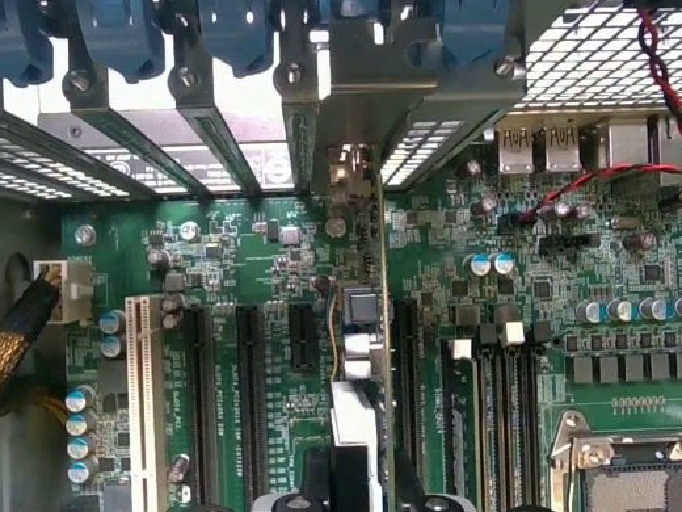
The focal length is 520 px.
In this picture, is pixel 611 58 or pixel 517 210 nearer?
pixel 611 58

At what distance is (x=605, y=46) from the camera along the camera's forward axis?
13.1 cm

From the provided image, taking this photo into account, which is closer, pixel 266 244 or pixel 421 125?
pixel 421 125

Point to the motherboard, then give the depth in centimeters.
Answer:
[253, 252], 20.7 centimeters

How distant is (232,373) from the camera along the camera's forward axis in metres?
0.204

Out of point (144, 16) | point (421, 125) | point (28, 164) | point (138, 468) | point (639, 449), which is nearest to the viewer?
point (144, 16)

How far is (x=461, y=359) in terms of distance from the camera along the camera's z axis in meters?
0.191

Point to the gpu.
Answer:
[360, 331]

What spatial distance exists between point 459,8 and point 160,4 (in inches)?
2.05

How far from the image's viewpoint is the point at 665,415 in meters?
0.213

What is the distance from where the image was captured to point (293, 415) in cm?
20.5

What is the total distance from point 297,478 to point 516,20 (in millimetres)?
177

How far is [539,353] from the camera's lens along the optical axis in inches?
8.31

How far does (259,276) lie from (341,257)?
0.034m

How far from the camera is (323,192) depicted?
205mm

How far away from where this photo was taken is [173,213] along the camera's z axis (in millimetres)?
205

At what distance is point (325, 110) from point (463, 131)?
0.126ft

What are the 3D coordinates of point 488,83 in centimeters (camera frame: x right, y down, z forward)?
(2.9, -3.3, 10.2)

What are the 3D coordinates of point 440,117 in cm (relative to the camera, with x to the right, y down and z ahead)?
(2.1, -3.0, 11.2)
